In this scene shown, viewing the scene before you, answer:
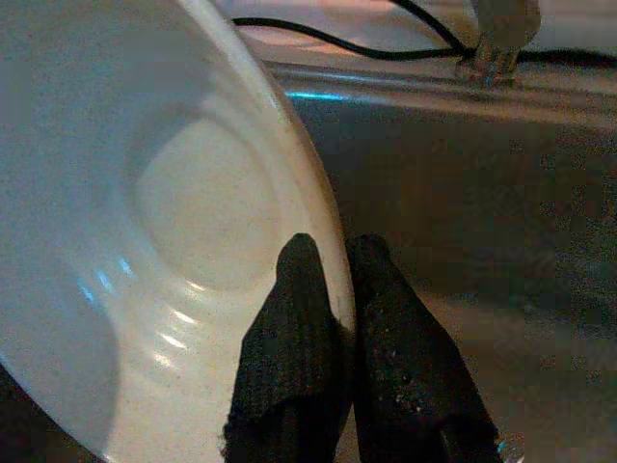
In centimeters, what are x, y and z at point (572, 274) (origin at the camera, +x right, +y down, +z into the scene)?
(18.3, 3.2, 26.7)

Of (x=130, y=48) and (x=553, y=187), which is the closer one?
(x=130, y=48)

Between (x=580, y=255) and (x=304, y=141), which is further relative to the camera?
(x=580, y=255)

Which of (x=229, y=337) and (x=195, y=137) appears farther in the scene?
(x=229, y=337)

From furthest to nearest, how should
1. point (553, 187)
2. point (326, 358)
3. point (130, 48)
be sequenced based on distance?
1. point (553, 187)
2. point (130, 48)
3. point (326, 358)

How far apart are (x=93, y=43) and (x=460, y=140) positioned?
0.197 m

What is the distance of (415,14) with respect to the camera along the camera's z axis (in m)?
0.270

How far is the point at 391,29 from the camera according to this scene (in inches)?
11.08

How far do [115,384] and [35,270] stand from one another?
0.056 m

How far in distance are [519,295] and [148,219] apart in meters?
0.260

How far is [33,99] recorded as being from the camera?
0.126 meters

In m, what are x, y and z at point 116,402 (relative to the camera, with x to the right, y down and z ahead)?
(-0.076, 0.070, 0.157)

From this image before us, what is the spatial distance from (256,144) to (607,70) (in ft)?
0.913

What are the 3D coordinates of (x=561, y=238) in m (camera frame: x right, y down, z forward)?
(0.168, 0.008, 0.255)

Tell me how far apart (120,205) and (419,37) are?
0.772ft

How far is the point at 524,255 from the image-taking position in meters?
0.268

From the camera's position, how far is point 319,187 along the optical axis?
0.064 meters

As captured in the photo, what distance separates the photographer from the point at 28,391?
151 millimetres

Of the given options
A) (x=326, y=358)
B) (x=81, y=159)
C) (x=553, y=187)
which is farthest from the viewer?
(x=553, y=187)

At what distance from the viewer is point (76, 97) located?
12.7cm

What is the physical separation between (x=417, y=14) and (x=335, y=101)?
96mm

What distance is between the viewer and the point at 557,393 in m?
0.272

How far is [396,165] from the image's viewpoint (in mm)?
249
